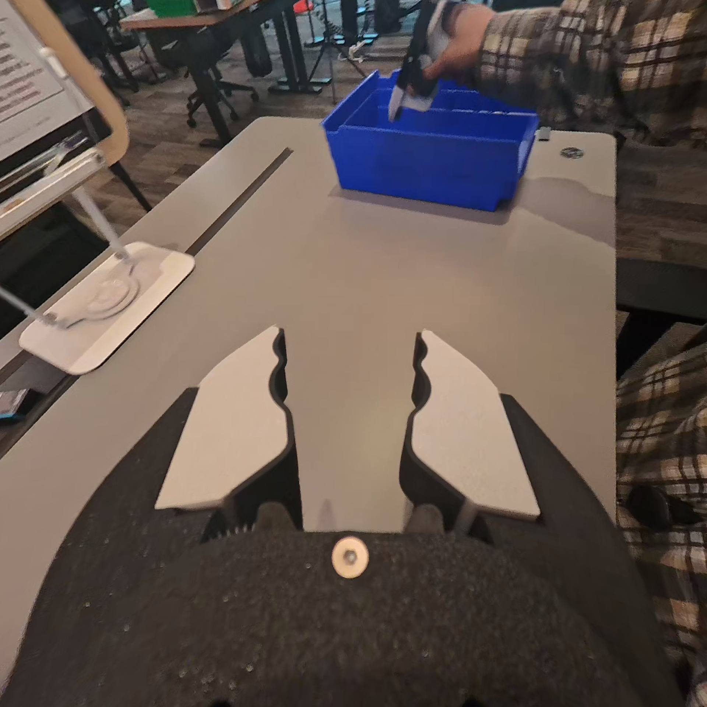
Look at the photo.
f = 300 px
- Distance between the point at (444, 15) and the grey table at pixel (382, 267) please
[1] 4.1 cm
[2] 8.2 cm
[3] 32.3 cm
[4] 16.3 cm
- 3
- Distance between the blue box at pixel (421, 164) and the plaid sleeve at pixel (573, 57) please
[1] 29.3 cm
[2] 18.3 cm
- 2
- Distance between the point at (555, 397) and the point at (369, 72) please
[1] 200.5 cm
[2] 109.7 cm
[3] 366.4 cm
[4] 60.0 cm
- 3
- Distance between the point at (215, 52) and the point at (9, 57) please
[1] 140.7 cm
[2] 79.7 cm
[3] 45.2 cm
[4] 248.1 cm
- 4
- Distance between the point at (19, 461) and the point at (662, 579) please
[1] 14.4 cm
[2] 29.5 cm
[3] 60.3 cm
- 3
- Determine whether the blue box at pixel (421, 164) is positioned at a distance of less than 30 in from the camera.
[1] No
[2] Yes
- 2
